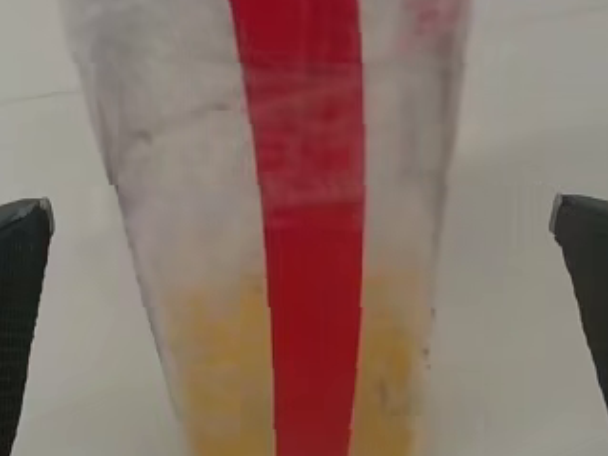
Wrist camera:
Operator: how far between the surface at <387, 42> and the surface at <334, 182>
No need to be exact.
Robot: approximately 17 millimeters
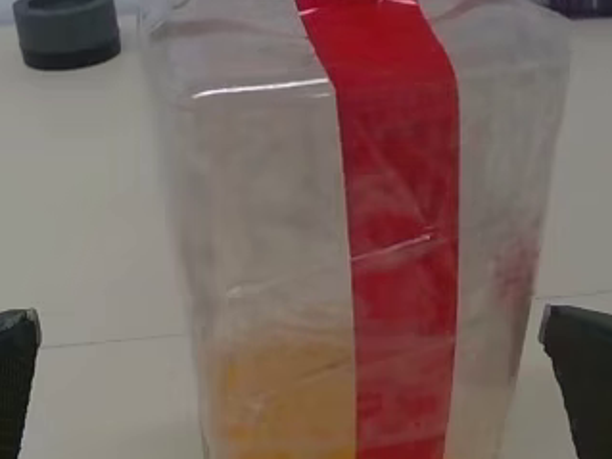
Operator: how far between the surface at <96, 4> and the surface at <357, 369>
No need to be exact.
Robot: approximately 422 millimeters
